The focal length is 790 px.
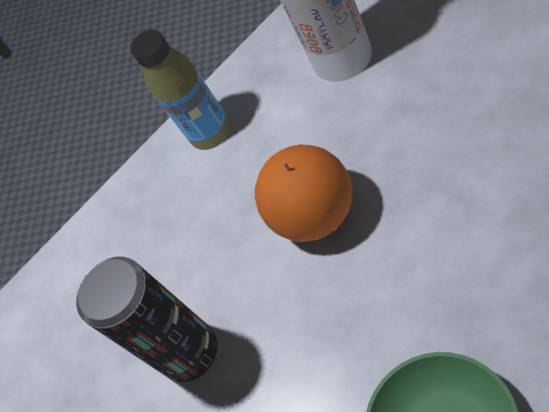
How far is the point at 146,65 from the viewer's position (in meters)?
0.667

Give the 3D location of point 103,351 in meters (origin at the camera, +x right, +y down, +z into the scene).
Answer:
(-0.147, 0.125, 0.688)

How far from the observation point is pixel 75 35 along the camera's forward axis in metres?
2.195

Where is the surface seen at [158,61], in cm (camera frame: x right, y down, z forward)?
(-9.6, -12.1, 66.4)

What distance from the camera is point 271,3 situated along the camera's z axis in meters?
1.997

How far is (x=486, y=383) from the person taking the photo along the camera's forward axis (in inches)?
21.56

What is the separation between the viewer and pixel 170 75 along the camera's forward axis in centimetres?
67.7

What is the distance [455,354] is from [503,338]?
43 millimetres

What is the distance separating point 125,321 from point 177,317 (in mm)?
54

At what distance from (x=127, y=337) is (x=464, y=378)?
24.0 centimetres

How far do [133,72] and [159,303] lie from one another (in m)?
1.563

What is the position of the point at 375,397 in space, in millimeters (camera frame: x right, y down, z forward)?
(72, 137, 563)

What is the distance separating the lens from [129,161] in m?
0.786

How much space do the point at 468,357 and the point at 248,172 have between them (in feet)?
0.901

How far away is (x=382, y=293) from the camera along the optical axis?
62.4 centimetres

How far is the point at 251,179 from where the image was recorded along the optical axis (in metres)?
0.724

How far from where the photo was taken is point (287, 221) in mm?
621
